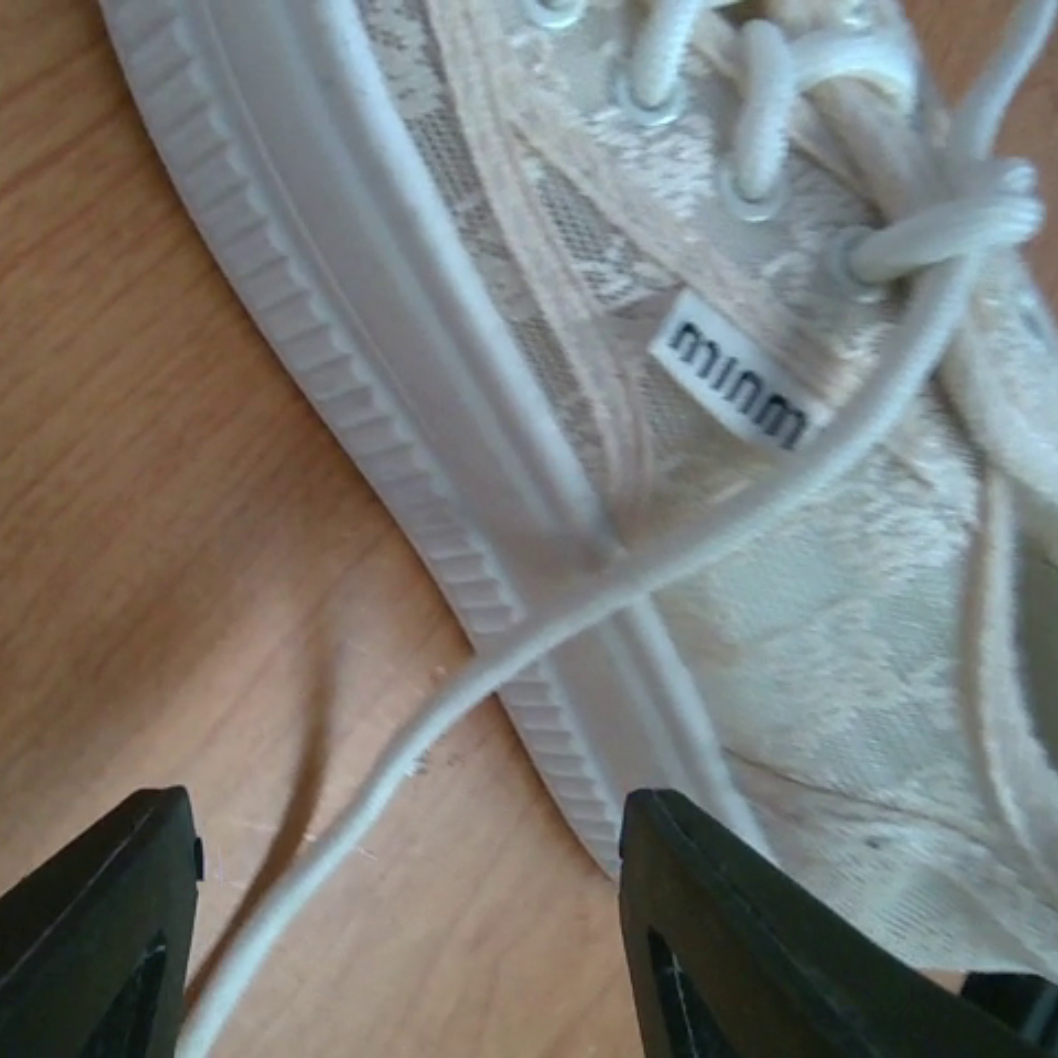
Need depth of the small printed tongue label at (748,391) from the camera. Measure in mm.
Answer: Its depth is about 97 mm.
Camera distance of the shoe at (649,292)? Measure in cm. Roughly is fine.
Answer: It's about 10 cm away.
